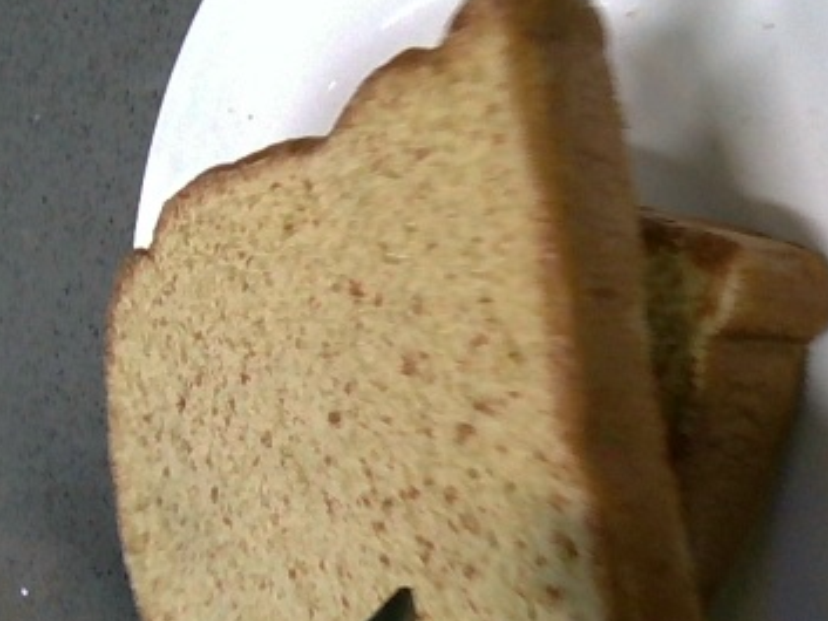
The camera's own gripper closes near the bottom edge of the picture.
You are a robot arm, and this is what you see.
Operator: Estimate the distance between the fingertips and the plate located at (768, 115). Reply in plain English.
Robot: My estimate: 7.3 centimeters.
